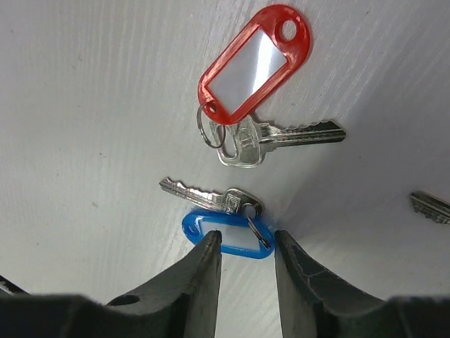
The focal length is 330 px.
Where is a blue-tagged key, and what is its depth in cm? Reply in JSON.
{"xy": [247, 238], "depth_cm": 16.0}
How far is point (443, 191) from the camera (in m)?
0.115
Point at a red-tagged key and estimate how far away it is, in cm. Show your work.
Location: (262, 57)
Edge pixels: (205, 112), (302, 15)
Apparent size = √((302 - 205)² + (112 - 15)²) = 137 px
Real size ≈ 4.9 cm
Distance from the camera = focal length × real size / apparent size = 330 × 4.9 / 137 = 11.8 cm
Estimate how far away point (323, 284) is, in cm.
8.7
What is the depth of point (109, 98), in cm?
14.8
